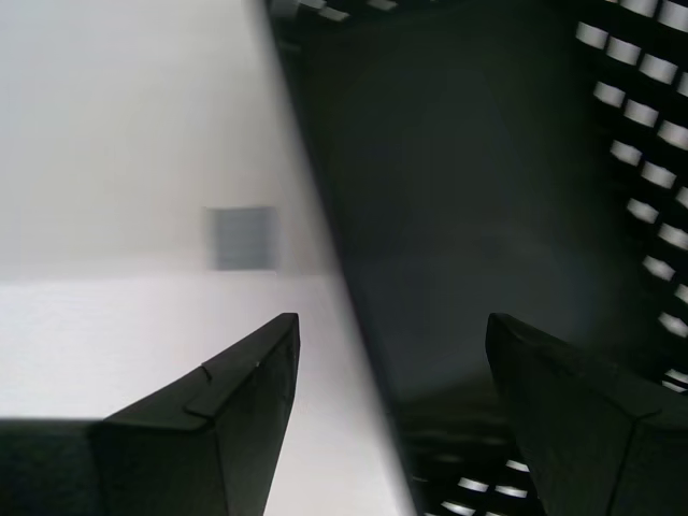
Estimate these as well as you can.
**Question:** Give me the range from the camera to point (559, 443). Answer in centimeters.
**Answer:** ~7.5 cm

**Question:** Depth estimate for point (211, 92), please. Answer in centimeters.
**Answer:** ~16.2 cm

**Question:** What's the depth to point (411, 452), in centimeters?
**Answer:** ~16.5 cm

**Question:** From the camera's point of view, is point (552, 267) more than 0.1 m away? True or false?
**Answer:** True

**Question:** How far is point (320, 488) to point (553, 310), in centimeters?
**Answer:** ~11.8 cm

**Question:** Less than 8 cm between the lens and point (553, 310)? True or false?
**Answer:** False

